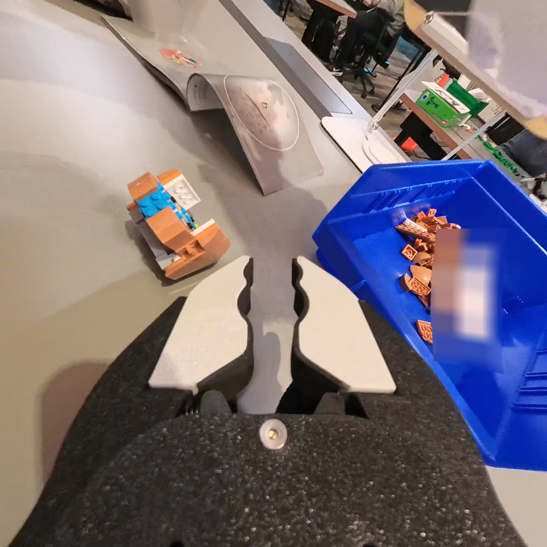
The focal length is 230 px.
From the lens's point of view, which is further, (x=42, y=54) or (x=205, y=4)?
(x=205, y=4)

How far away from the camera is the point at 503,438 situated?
0.512 ft

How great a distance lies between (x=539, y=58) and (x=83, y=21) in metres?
0.57

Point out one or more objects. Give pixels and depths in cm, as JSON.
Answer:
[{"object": "grey table", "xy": [59, 266], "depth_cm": 15.3}]

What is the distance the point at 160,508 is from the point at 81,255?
176 mm

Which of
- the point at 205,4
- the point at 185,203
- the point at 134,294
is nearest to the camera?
the point at 134,294

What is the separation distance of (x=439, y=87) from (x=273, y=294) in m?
1.94

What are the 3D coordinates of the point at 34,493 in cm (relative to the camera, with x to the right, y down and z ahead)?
(-11.0, 10.1, 10.6)

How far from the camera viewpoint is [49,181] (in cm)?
17.8

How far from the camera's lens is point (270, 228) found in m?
0.24

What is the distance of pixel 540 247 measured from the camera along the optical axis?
11.61 inches

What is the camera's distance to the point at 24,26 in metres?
0.24

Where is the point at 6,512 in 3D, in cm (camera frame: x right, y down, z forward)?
(-11.7, 10.5, 10.1)

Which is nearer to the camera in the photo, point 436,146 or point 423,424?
point 423,424

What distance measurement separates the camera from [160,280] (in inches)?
6.85

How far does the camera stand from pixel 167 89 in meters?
0.29

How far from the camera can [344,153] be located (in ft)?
1.27

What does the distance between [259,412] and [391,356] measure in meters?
0.12
